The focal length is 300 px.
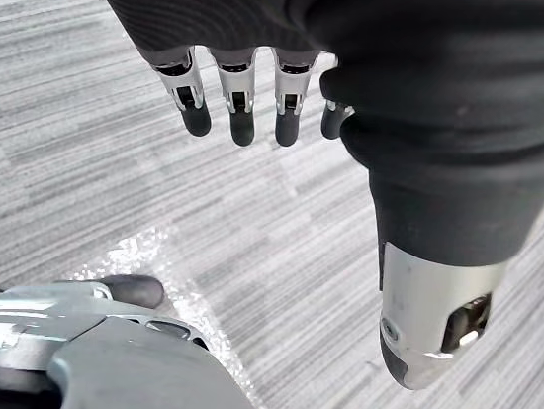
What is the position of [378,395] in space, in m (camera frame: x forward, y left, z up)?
(0.624, -0.228, -0.409)

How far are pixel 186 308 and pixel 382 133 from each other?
537 mm

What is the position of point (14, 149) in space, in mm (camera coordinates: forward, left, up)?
(486, 413, 88)

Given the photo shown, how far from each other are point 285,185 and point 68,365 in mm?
510

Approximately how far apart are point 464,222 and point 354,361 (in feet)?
2.165

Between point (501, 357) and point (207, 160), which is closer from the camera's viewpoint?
point (207, 160)

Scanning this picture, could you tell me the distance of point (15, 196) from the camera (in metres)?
0.475

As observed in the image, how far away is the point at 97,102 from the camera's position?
0.534 metres

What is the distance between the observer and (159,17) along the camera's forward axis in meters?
0.083

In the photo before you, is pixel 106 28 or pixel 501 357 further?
pixel 501 357

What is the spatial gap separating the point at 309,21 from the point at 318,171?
61.6 cm

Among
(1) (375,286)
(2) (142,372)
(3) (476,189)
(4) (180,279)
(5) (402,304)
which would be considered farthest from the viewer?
(1) (375,286)

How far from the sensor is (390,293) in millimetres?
89

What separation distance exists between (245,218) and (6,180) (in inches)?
15.37

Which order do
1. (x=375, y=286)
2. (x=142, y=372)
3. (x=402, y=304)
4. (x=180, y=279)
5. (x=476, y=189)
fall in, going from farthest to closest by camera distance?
(x=375, y=286) → (x=180, y=279) → (x=142, y=372) → (x=402, y=304) → (x=476, y=189)

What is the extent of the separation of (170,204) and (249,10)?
0.505 meters

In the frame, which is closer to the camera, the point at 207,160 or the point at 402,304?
the point at 402,304

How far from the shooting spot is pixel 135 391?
15.7cm

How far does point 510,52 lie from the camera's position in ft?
0.147

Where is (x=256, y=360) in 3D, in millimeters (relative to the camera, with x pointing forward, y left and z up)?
(560, 28, -299)

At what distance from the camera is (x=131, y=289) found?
0.477 meters

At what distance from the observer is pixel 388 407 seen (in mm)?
627

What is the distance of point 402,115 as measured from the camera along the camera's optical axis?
56 millimetres
